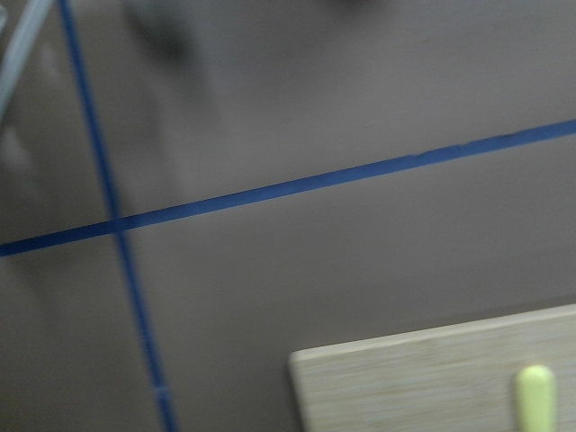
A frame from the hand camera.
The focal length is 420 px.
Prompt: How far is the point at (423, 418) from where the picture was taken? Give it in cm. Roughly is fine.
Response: Around 29 cm.

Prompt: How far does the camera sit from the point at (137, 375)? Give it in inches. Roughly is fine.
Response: Roughly 13 in from the viewpoint.

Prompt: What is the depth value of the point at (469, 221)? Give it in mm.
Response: 302 mm, roughly.

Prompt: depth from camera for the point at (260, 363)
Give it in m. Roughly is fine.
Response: It's 0.32 m away.

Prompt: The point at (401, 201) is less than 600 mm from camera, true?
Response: yes

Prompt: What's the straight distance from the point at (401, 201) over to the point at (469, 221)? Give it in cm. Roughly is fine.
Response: It's about 5 cm.

